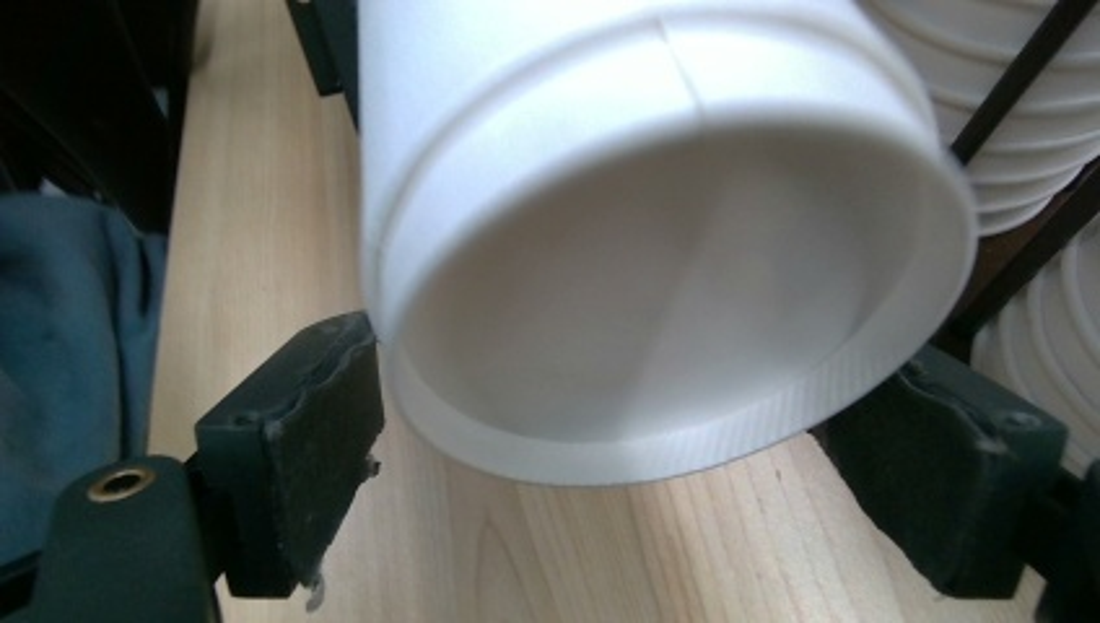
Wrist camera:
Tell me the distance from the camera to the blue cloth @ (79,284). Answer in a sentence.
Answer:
Along the camera's viewing axis, the blue cloth @ (79,284) is 23.9 cm out.
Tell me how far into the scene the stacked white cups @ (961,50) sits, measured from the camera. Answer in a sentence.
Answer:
The stacked white cups @ (961,50) appear at a camera distance of 14.0 cm.
